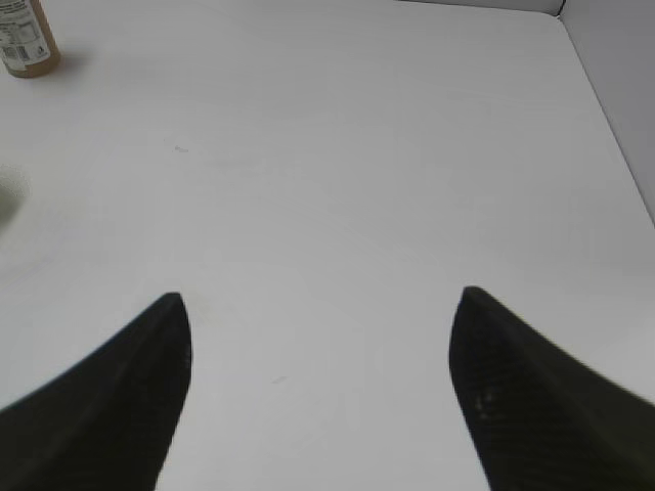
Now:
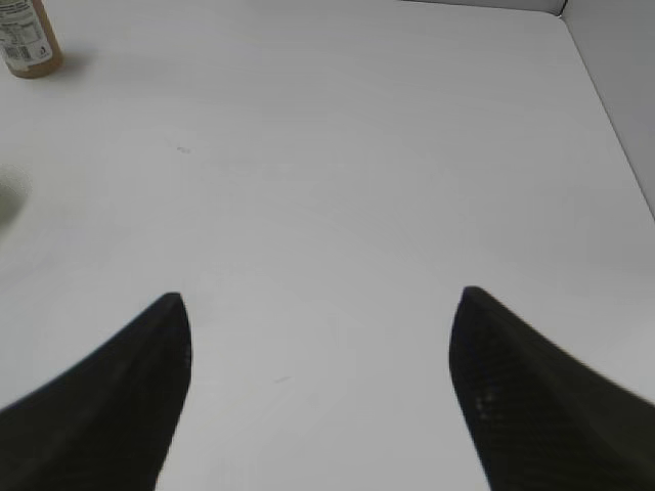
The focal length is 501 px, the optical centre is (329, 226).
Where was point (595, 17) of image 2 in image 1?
[592, 18]
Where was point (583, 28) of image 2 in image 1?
[581, 28]
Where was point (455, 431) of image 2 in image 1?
[455, 431]
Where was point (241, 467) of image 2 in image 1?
[240, 468]
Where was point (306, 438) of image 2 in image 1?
[305, 438]
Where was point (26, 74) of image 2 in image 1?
[23, 73]
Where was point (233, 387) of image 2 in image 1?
[233, 387]
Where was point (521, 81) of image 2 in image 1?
[519, 81]
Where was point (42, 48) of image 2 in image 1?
[40, 48]
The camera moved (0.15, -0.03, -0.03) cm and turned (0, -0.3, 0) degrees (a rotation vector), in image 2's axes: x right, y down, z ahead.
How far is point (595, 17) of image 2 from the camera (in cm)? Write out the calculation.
Same point in image 1: (592, 18)
Lens distortion: small
Corrected for the turn = (592, 18) rotated by (0, 0.3, 0) degrees = (595, 17)
Parallax in x = 595 - 595 = 0 px, too small to triangulate
Depth by eye ≈ 54.1 cm
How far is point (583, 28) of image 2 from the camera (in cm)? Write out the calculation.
Same point in image 1: (581, 28)
Lens distortion: small
Corrected for the turn = (581, 28) rotated by (0, 0.3, 0) degrees = (584, 27)
Parallax in x = 584 - 583 = 1 px, too small to triangulate
Depth by eye ≈ 56.2 cm
